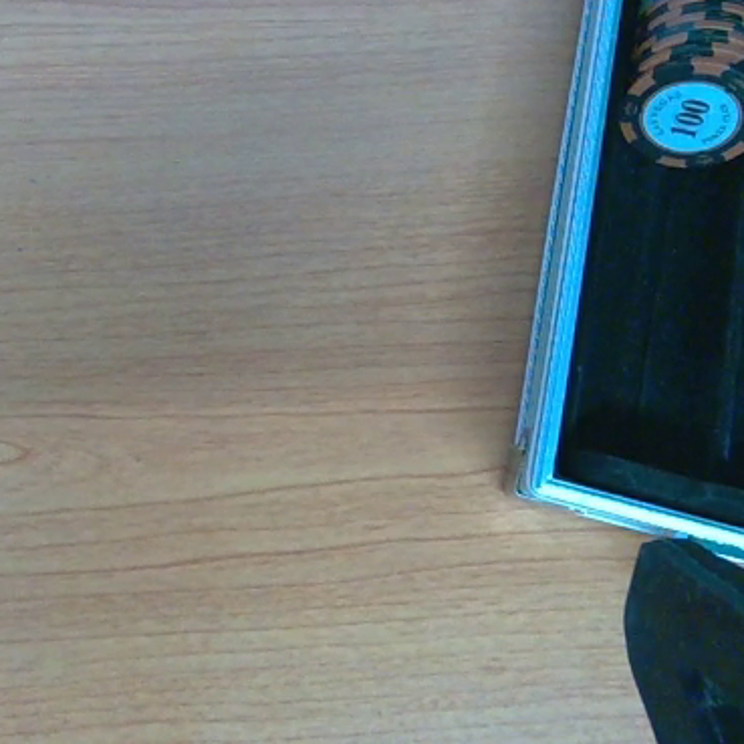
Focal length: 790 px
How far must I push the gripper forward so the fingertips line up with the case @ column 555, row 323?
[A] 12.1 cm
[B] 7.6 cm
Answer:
A
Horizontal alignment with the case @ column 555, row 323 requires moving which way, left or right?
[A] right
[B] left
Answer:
A
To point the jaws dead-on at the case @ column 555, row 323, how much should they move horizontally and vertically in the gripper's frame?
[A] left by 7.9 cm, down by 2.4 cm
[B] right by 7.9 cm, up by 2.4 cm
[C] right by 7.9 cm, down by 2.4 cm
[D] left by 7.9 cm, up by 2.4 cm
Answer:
C
